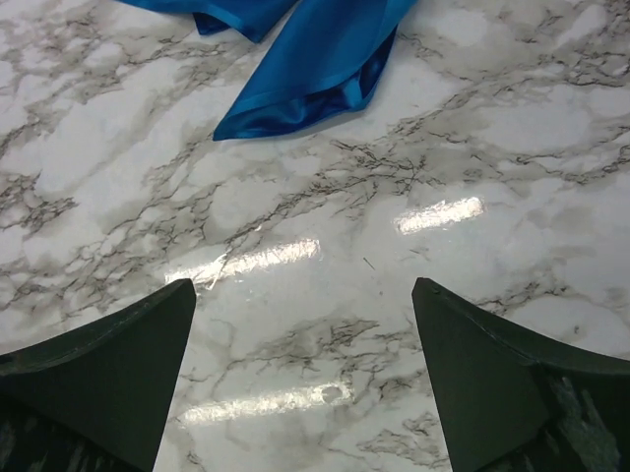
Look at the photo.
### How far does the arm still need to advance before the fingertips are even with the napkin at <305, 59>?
Approx. 8.9 inches

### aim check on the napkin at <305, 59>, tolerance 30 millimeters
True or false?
True

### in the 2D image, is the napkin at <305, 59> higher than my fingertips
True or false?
True

